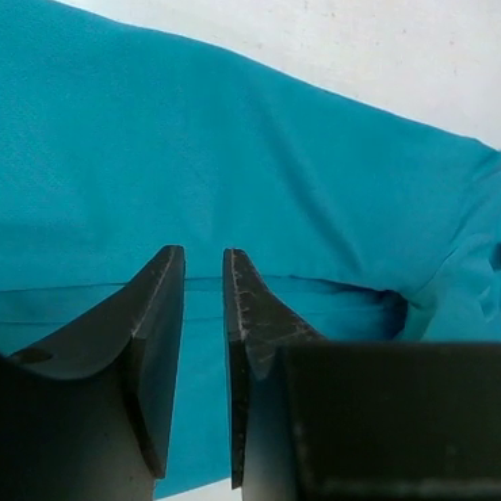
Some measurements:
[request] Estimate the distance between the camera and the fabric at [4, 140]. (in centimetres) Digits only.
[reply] 19.8
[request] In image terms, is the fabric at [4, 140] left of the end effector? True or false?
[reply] true
